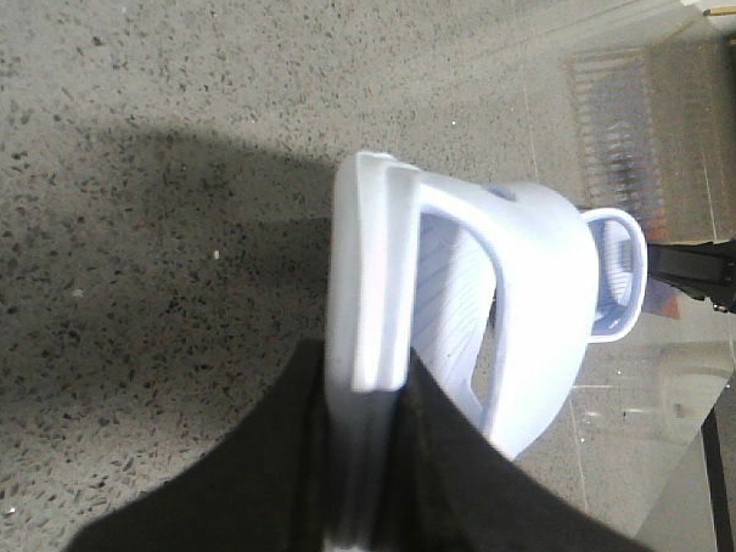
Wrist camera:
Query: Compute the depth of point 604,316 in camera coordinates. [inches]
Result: about 19.1 inches
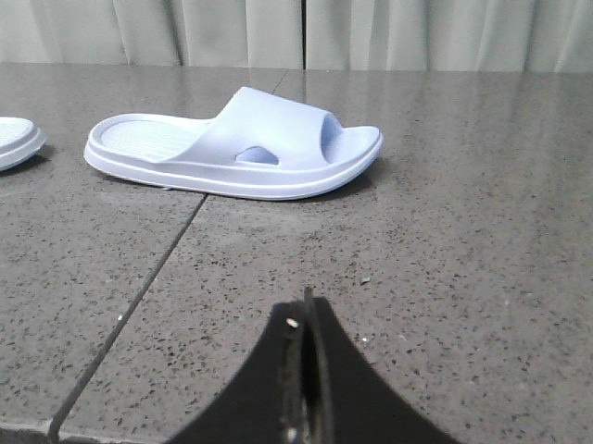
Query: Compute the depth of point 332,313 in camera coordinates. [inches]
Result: about 4.1 inches
